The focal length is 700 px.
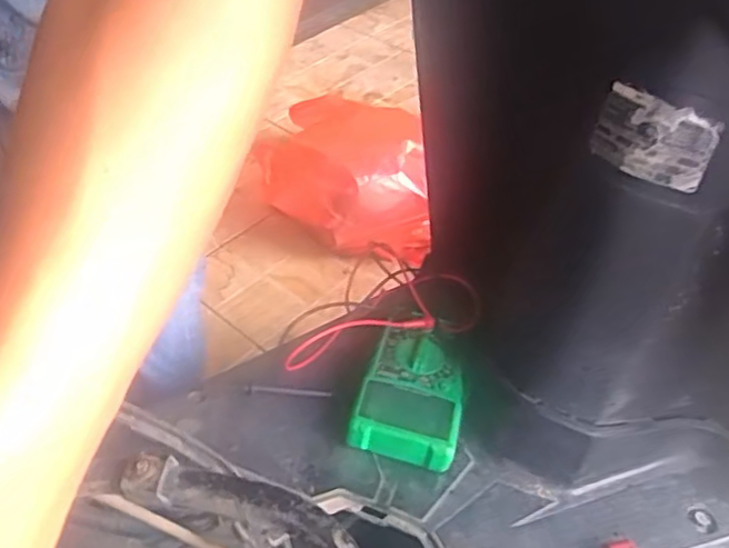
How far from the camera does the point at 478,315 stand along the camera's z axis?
56.3 centimetres

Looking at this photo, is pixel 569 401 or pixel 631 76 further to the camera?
pixel 569 401

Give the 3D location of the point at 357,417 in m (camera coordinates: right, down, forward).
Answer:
(-0.006, 0.105, 0.508)

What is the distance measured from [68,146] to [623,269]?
0.360 m

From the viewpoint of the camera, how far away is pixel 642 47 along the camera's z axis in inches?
15.82

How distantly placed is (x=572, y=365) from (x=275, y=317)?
637mm

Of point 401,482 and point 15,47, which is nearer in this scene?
point 15,47

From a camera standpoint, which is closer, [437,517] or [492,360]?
[437,517]

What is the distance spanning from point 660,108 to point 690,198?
5.6cm

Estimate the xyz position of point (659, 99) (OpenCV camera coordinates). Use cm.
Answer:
(16.1, -9.5, 39.6)

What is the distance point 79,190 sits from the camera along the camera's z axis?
18.7 cm

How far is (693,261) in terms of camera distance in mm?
435

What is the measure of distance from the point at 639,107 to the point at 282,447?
1.081 ft

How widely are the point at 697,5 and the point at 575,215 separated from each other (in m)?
0.138

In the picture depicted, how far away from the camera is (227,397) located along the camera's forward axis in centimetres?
53.9

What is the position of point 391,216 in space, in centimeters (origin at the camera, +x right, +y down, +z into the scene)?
(4.2, -9.1, 110.7)

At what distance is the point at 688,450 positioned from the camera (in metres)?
0.545

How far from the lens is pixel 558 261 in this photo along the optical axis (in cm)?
48.1

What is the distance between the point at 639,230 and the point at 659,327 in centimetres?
6.8

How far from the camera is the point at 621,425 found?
0.508m

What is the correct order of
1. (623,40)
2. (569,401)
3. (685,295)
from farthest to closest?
(569,401), (685,295), (623,40)

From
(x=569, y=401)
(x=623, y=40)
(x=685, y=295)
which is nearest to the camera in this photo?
(x=623, y=40)

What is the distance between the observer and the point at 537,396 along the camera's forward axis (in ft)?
1.660
